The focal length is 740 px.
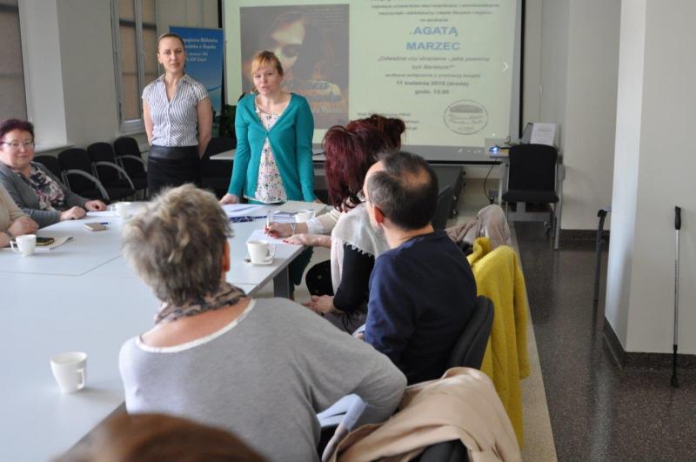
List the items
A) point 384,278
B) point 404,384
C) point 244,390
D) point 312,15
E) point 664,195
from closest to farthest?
point 244,390, point 404,384, point 384,278, point 664,195, point 312,15

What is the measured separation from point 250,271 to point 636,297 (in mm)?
2035

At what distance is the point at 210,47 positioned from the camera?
9.09m

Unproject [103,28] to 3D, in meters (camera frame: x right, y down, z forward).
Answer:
(-2.50, -2.08, 7.55)

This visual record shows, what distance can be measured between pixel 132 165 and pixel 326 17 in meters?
3.09

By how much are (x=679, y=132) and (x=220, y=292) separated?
112 inches

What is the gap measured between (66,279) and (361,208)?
1119 mm

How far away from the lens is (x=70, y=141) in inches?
275

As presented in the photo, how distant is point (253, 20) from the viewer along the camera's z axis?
30.2 ft

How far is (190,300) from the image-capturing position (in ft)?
4.61

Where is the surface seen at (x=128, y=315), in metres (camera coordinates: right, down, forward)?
(-0.69, 0.26, 2.30)

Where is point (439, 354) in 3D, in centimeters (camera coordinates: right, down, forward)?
(24, 33, 194)

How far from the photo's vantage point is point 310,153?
432cm

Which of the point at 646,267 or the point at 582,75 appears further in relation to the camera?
the point at 582,75

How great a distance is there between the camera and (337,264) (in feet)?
8.73

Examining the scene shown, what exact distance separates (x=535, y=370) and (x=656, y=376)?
58 cm

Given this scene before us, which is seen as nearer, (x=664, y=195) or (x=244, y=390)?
(x=244, y=390)

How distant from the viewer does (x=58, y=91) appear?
6.84m

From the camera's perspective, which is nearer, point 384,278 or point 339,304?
point 384,278

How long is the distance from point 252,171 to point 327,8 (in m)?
5.23

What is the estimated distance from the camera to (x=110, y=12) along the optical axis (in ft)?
25.1

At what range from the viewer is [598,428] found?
3145 millimetres

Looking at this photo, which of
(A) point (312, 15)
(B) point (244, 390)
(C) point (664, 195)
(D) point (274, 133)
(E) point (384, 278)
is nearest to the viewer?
(B) point (244, 390)
